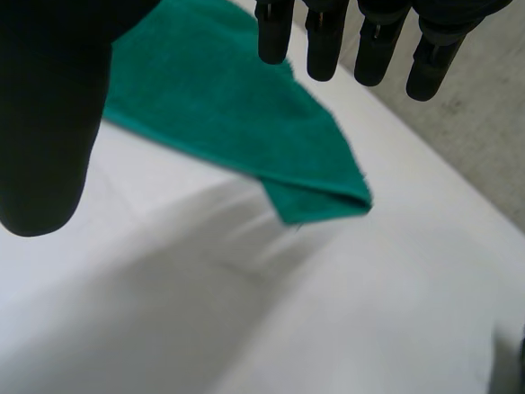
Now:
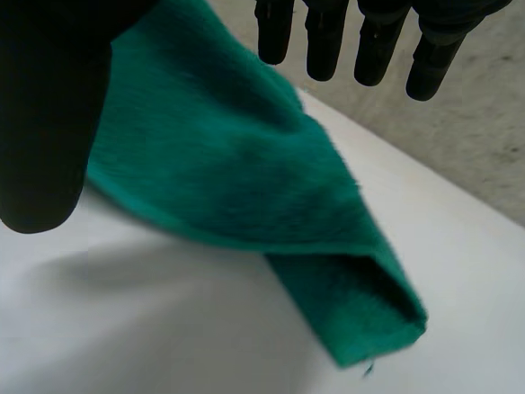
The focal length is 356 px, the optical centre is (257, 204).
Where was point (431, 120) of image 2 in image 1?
[399, 69]
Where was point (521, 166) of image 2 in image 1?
[460, 118]
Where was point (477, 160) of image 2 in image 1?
[429, 109]
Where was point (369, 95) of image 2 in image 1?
[353, 39]
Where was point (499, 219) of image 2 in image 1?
[432, 159]
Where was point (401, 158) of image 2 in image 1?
[368, 100]
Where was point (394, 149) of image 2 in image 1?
[365, 91]
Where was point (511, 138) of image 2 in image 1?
[458, 93]
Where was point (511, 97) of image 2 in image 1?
[464, 58]
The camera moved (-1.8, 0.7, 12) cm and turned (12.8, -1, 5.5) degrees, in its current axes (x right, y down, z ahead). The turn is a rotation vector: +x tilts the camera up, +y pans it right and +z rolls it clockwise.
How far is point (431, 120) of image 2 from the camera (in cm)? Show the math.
Same point in image 1: (399, 69)
Lens distortion: small
Corrected for the turn = (399, 69) rotated by (-12.8, 1, -5.5) degrees = (388, 141)
Parallax in x = 388 - 431 = -43 px
Pixels from centre = 388 - 257 = 131 px
Depth = (focal length * move right - pixels from centre * move ahead) / parallax = (356 * (-1.8) - 131 * 12) / (-43) = (-640.8 - 1572) / (-43) = -2212.8 / (-43) = 51.5 cm
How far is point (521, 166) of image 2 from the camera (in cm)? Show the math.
Same point in image 1: (460, 118)
Lens distortion: small
Corrected for the turn = (460, 118) rotated by (-12.8, 1, -5.5) degrees = (456, 180)
Parallax in x = 456 - 521 = -65 px
Pixels from centre = 456 - 257 = 199 px
Depth = (focal length * move right - pixels from centre * move ahead) / parallax = (356 * (-1.8) - 199 * 12) / (-65) = (-640.8 - 2388) / (-65) = -3028.8 / (-65) = 46.6 cm
